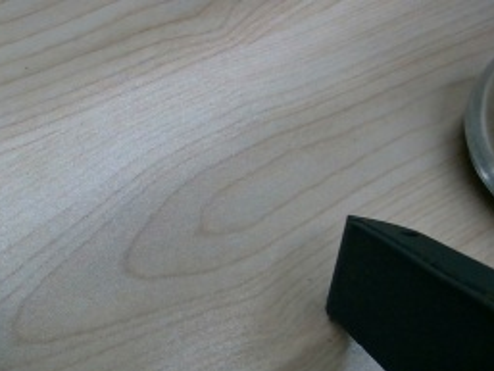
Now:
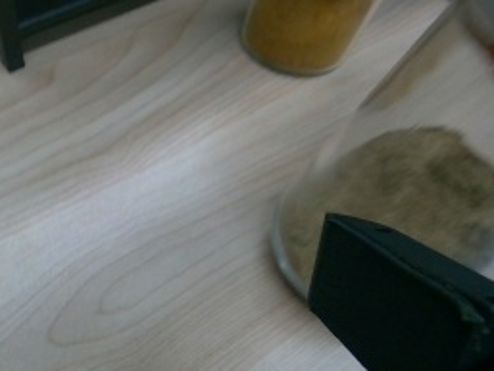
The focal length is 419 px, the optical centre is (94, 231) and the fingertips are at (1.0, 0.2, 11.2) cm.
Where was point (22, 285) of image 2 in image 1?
[82, 189]
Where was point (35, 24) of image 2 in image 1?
out of view
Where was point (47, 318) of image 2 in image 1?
[121, 238]
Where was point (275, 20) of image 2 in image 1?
out of view
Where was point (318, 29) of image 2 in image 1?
out of view
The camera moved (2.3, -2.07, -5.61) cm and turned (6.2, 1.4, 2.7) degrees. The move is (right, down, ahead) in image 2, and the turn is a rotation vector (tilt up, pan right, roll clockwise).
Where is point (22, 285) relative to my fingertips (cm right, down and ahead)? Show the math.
Match in image 1: (82, 189)
Lens distortion: small
Without the rotation = (82, 189) rotated by (-6.2, -1.4, -2.7) degrees = (71, 235)
Disparity in y = 235 − 285 = -50 px
Pixels from centre = 235 − 231 = 4 px
Depth = (focal length × move down − pixels from centre × move ahead) / disparity = (419 × (-2.07) − 4 × (-5.61)) / (-50) = (-867.33 − (-22.44)) / (-50) = -844.89 / (-50) = 16.9 cm
Right of the camera = (x − centre x) × depth / focal length = (22 − 94) × 16.9 / 419 = -2.9 cm
Down from the camera = (y − centre y) × depth / focal length = (285 − 231) × 16.9 / 419 = 2.2 cm
Offset = (right, down, depth) − fingertips = (-2.9, 2.2, 16.9) − (1.0, 0.2, 11.2) = (-3.9, 2.0, 5.7) cm
Between the fingers? no
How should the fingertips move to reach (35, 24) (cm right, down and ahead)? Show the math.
Match in image 1: out of view, so can't triangulate
Depth ≈ 24.0 cm
Right of the camera = (x − centre x) × depth / focal length = (35 − 94) × 24.0 / 419 = -3.4 cm
Down from the camera = (y − centre y) × depth / focal length = (24 − 231) × 24.0 / 419 = -11.9 cm
Offset = (right, down, depth) − fingertips = (-3.4, -11.9, 24.0) − (1.0, 0.2, 11.2) = (-4.4, -12.1, 12.8) cm
Between the fingers? no
